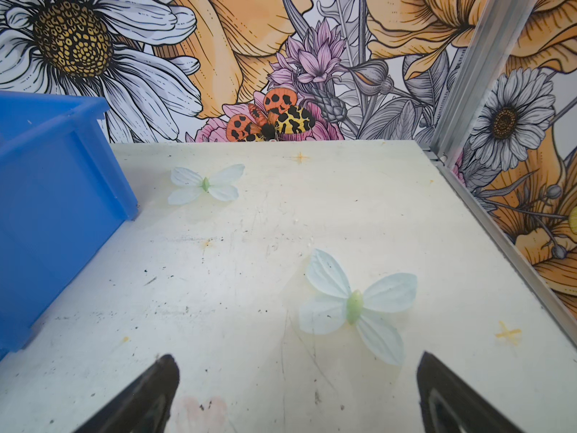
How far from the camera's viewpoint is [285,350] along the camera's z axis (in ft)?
0.599

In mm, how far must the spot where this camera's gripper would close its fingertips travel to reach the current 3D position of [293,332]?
106

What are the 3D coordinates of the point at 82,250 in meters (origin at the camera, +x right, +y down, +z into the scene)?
(-0.197, 0.031, 0.238)

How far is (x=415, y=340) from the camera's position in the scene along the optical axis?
0.610 ft

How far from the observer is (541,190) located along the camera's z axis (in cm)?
27.7

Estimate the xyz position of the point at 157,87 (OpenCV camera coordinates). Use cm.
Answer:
(-20.3, -18.7, 39.1)

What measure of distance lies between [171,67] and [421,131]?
423 millimetres

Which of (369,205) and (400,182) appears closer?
(369,205)

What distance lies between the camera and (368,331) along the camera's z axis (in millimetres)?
192

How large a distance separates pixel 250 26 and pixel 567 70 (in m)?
0.372

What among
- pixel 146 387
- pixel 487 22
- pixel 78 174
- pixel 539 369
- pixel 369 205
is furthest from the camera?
pixel 487 22

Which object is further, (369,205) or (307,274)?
(369,205)

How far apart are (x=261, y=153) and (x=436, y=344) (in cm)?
32.2

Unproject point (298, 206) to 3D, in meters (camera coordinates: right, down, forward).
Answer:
(0.013, -0.010, 0.299)

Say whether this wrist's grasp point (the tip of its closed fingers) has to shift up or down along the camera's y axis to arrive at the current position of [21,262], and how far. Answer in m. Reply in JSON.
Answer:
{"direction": "up", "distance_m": 0.021}

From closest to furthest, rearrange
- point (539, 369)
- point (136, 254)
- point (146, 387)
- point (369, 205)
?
point (146, 387) < point (539, 369) < point (136, 254) < point (369, 205)

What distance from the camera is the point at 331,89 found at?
0.393 metres

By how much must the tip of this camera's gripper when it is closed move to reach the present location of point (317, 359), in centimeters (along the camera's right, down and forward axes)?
(2.0, 4.7, 8.6)

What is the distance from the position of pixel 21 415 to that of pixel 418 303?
0.300m

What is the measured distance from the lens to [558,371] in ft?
0.551

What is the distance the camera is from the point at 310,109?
412 mm

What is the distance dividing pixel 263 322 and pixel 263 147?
0.281 meters

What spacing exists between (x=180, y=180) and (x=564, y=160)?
0.459m

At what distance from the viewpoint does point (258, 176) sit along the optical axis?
1.139 feet

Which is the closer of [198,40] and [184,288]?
[184,288]

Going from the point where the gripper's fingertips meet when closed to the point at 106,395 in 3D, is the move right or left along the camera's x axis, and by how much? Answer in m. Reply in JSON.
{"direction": "left", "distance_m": 0.127}

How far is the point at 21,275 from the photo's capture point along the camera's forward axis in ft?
0.620
